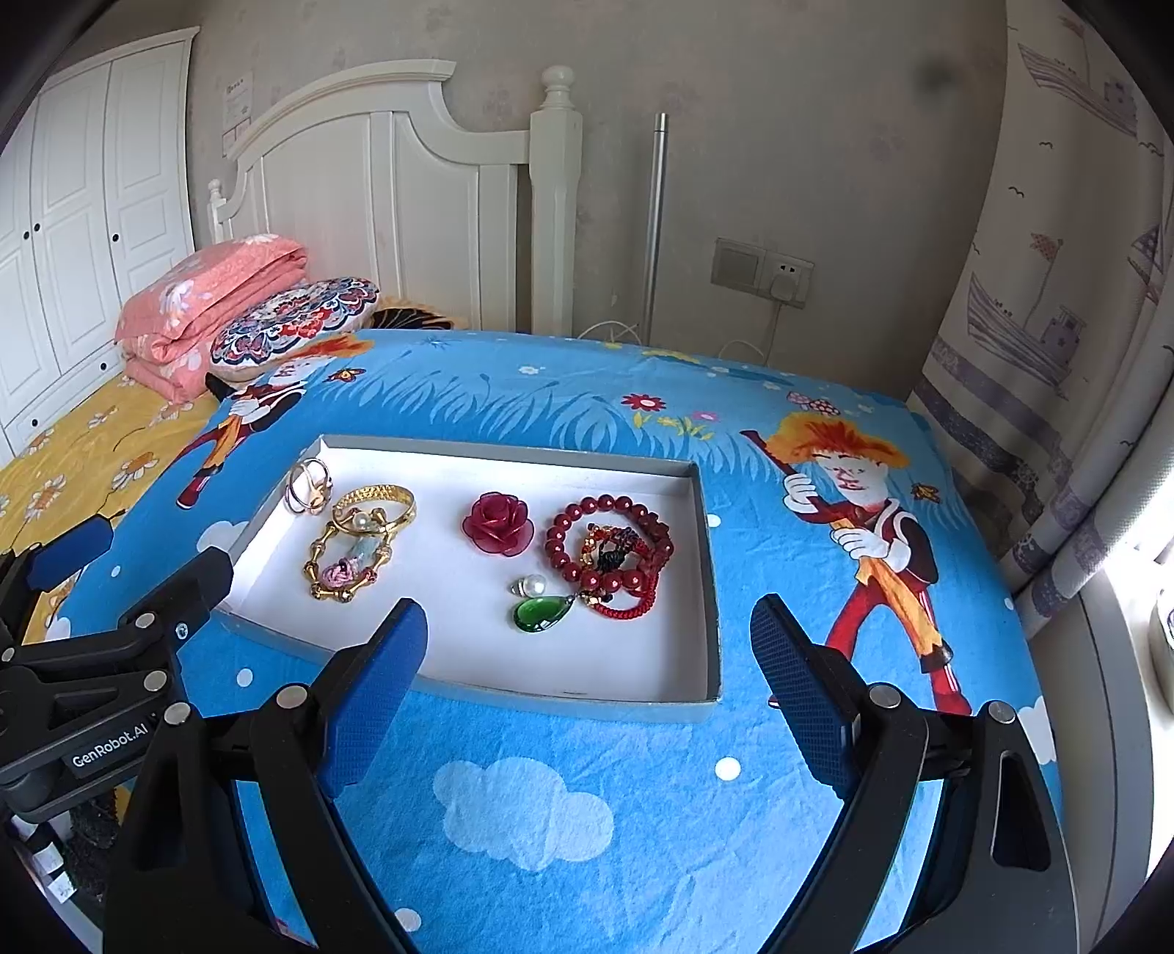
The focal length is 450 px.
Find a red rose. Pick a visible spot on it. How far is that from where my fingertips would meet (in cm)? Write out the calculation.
Where the fingertips would meet: at (594, 610), depth ≈ 12.9 cm
Red rose: at (499, 525), depth ≈ 27.1 cm
Forward = object depth - fingertip depth = 27.1 - 12.9 = 14.2 cm
Right of the fingertips ≈ -5.6 cm
Down from the fingertips ≈ -1.2 cm
Straight-line distance = sqrt(forward^2 + right^2 + down^2) = sqrt(14.2^2 + (-5.6)^2 + (-1.2)^2) = 15.3 cm
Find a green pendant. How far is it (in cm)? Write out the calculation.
Pixel: (536, 614)
Opposite edges: (513, 614), (566, 614)
Apparent size = 566 - 513 = 53 px
Real size ≈ 2.9 cm
Depth = focal length * real size / apparent size = 450 * 2.9 / 53 = 24.6 cm
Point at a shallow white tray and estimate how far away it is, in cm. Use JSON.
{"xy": [658, 664], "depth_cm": 22.5}
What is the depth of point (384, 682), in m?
0.083
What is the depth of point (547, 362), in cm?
48.1
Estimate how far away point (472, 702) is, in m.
0.202
